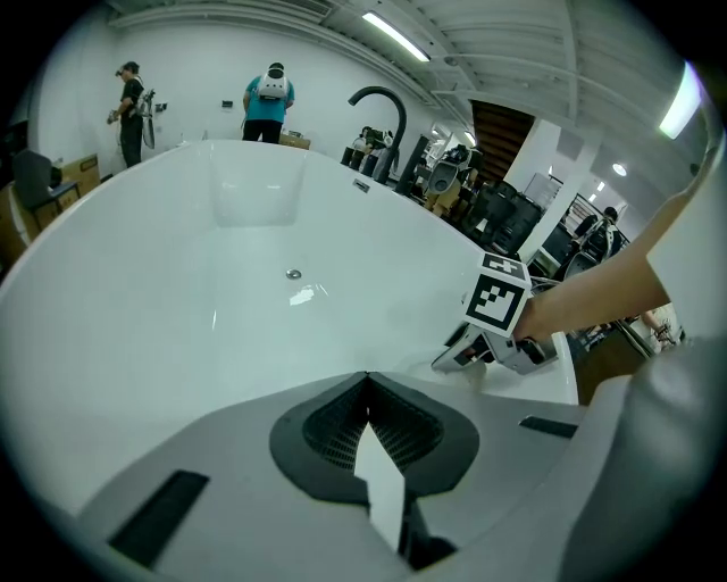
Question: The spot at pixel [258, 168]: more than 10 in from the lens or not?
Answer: yes

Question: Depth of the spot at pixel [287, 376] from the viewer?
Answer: ~16.6 in

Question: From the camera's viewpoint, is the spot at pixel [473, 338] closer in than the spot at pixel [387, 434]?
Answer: no

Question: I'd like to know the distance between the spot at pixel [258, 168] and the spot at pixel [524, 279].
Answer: ~47.0 in

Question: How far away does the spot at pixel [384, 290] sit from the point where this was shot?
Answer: ~20.3 in

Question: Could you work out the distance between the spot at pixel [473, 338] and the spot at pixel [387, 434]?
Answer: ~6.7 in

